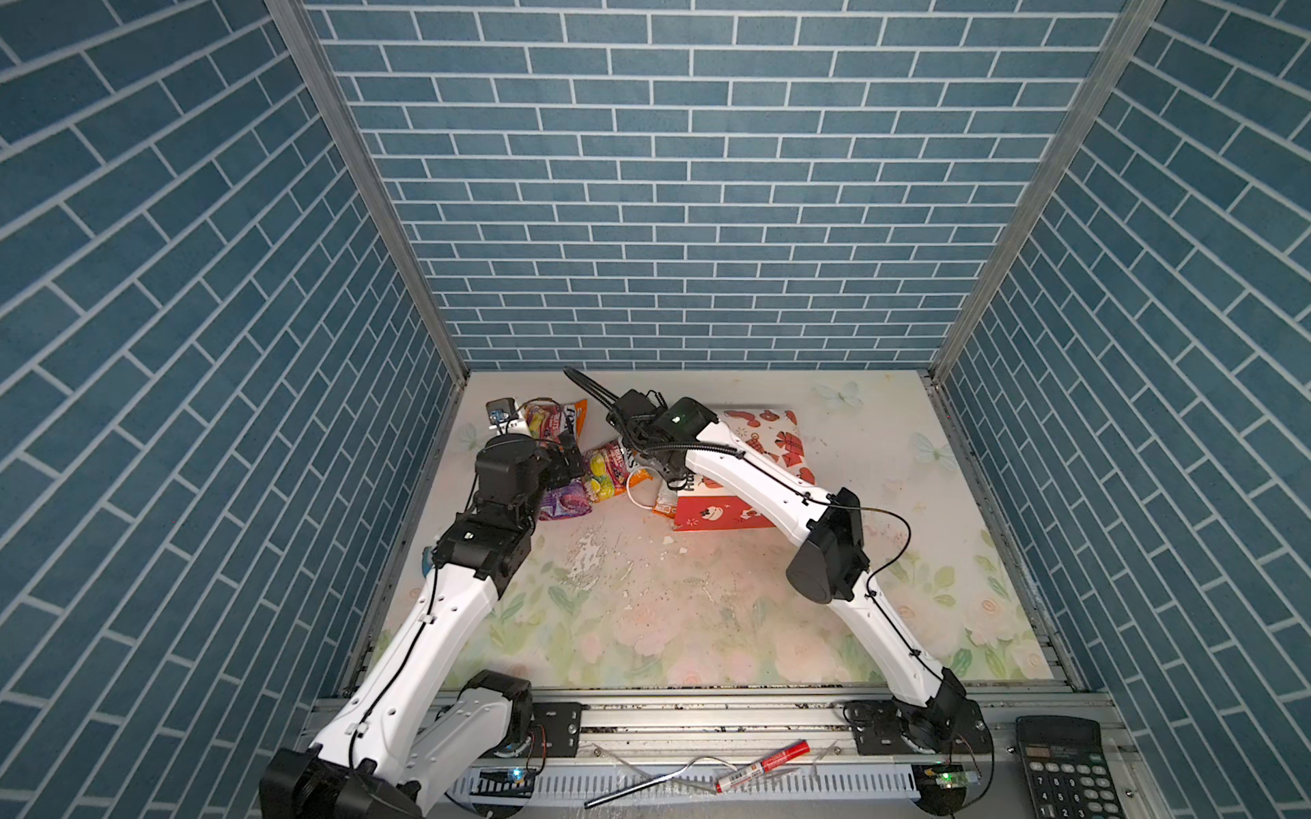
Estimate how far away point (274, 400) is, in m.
0.70
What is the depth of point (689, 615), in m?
0.87
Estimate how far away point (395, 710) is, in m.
0.42
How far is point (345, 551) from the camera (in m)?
0.85
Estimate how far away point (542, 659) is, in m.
0.82
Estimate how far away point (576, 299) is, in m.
1.12
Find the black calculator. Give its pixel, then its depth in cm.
(1065, 774), 69.8 cm
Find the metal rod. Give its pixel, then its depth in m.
(672, 776), 0.705 m
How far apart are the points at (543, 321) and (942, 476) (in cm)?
95.2
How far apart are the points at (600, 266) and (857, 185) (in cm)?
52.6
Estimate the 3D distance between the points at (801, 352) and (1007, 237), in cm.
47.3
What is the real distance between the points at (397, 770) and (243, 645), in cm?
40.2
